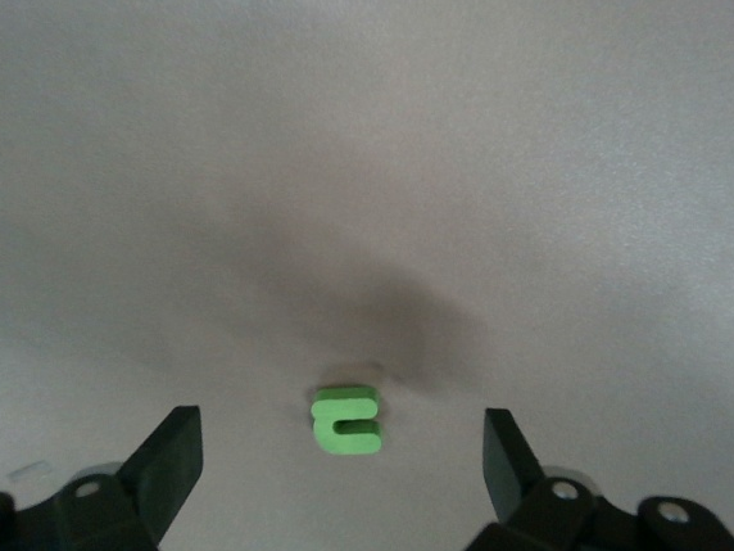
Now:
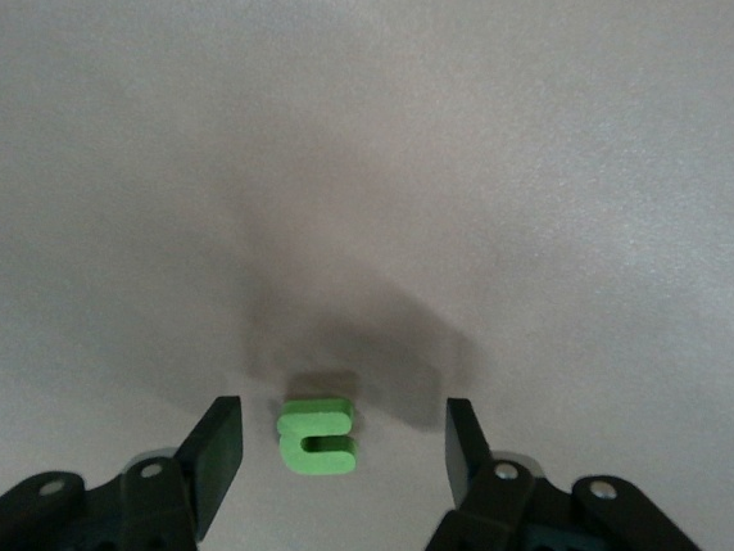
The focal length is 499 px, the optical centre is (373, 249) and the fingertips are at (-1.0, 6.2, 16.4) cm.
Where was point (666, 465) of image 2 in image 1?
[662, 446]
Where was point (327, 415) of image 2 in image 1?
[356, 401]
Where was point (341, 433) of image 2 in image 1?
[369, 417]
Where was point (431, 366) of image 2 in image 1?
[447, 355]
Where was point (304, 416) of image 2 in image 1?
[335, 402]
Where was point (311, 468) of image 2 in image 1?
[342, 448]
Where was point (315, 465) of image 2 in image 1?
[345, 446]
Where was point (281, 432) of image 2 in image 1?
[315, 416]
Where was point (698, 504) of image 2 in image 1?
[692, 481]
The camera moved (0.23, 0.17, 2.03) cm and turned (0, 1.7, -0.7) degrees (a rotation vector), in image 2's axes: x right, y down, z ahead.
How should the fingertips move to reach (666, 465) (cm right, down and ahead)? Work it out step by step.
In image 1: (662, 446)
Lens distortion: small
With the camera's turn undone = (662, 446) rotated by (0, -1.7, 0.7) degrees = (640, 446)
Shift in x = 640 − 666 = -26 px
Pixels from centre = 640 − 373 = 267 px
Depth = (focal length × move right − pixels from centre × move ahead) ÷ shift = (499 × 0.23 − 267 × 2.03) ÷ (-26) = (114.77 − 542.01) ÷ (-26) = -427.24 ÷ (-26) = 16.4 cm
Right of the camera = (x − centre x) × depth ÷ focal length = (666 − 373) × 16.4 ÷ 499 = 9.6 cm
Down from the camera = (y − centre y) × depth ÷ focal length = (465 − 249) × 16.4 ÷ 499 = 7.1 cm
Offset = (right, down, depth) − fingertips = (9.6, 7.1, 16.4) − (-1.0, 6.2, 16.4) = (10.6, 0.9, 0.0) cm
If I closed now, would that point be between the fingertips? no
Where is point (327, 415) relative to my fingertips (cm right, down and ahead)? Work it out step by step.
In image 1: (356, 401)
Lens distortion: small
With the camera's turn undone = (356, 401) rotated by (0, -1.7, 0.7) degrees = (339, 401)
Shift in y = 401 − 415 = -14 px
Pixels from centre = 401 − 249 = 152 px
Depth = (focal length × move down − pixels from centre × move ahead) ÷ shift = (499 × 0.17 − 152 × 2.03) ÷ (-14) = (84.83 − 308.56) ÷ (-14) = -223.73 ÷ (-14) = 16.0 cm
Right of the camera = (x − centre x) × depth ÷ focal length = (327 − 373) × 16.0 ÷ 499 = -1.5 cm
Down from the camera = (y − centre y) × depth ÷ focal length = (415 − 249) × 16.0 ÷ 499 = 5.3 cm
Offset = (right, down, depth) − fingertips = (-1.5, 5.3, 16.0) − (-1.0, 6.2, 16.4) = (-0.5, -0.9, -0.4) cm
If I closed now, would that point be between the fingertips? yes
